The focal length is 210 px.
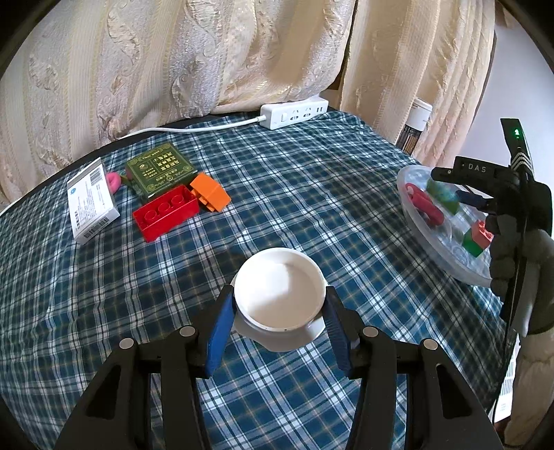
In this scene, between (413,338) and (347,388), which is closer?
(347,388)

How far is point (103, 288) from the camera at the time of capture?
143 millimetres

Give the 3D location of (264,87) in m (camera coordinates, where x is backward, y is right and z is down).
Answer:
(-0.355, -0.026, -0.298)

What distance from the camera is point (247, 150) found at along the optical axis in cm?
30.4

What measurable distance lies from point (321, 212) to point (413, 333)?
0.16 m

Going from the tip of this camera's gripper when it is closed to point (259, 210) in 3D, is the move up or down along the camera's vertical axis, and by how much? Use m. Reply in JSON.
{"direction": "up", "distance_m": 0.060}

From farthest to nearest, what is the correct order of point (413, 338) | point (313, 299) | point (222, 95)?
point (222, 95) → point (413, 338) → point (313, 299)

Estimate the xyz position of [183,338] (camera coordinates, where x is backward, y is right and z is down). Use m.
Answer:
(-0.070, -0.037, 0.040)

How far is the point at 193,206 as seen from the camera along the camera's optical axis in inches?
7.76

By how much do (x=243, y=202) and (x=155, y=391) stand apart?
0.20m

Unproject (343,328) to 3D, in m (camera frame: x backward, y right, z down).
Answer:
(-0.080, 0.027, 0.039)

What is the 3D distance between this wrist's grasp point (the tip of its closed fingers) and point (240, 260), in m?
0.06

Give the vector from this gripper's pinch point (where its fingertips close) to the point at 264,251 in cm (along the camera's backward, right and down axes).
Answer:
(0.7, -0.8, -2.5)

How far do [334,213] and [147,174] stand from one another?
210 mm

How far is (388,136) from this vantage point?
0.52 metres

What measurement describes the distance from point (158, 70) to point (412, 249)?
44.3 cm

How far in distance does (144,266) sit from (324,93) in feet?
1.97

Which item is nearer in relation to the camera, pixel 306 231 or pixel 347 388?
pixel 347 388

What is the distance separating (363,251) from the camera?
20.3 centimetres

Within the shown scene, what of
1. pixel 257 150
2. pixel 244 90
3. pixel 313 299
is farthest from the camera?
pixel 244 90

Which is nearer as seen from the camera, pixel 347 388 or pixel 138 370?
pixel 138 370

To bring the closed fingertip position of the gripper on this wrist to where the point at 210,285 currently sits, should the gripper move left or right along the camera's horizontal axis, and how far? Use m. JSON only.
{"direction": "left", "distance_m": 0.055}

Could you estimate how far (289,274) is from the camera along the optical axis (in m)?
0.12

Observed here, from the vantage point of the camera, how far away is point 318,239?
20.7 centimetres

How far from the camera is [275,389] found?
0.12 m

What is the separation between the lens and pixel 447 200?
220 mm

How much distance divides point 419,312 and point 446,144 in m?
1.36
